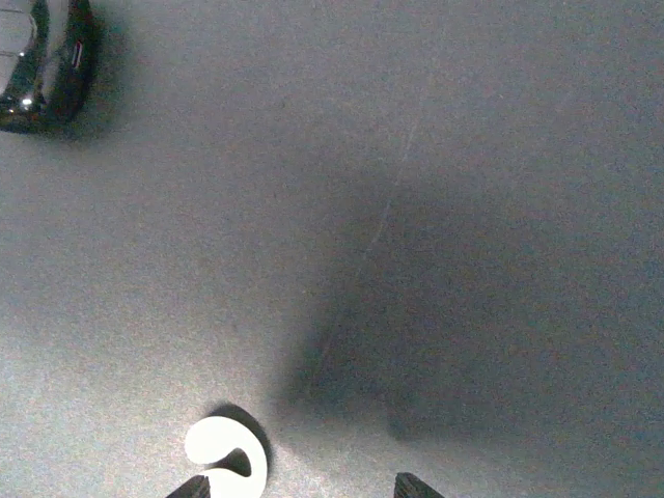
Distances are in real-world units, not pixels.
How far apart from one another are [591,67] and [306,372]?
114mm

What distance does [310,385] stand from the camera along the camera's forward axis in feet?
0.43

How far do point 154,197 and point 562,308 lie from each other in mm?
123

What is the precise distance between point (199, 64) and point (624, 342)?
14.5cm

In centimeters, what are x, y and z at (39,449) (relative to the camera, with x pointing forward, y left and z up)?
(14.0, 9.8, -6.7)

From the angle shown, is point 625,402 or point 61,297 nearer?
point 625,402

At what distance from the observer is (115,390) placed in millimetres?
138

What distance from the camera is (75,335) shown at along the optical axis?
14.1 centimetres

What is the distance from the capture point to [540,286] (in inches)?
4.92

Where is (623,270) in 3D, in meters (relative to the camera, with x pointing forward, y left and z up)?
(0.123, -0.075, -0.006)

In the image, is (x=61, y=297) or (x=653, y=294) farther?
(x=61, y=297)

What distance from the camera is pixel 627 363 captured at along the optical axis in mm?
122

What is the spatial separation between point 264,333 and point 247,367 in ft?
0.04

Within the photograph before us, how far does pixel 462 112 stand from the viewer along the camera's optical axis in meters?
0.13

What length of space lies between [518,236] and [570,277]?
0.055 feet

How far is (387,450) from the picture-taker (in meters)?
0.13

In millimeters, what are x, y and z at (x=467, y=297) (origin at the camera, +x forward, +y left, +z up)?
(127, -37, -13)

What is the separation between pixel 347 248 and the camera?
132mm

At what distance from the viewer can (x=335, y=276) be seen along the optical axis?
0.13 metres

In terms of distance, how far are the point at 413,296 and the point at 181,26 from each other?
0.368 feet
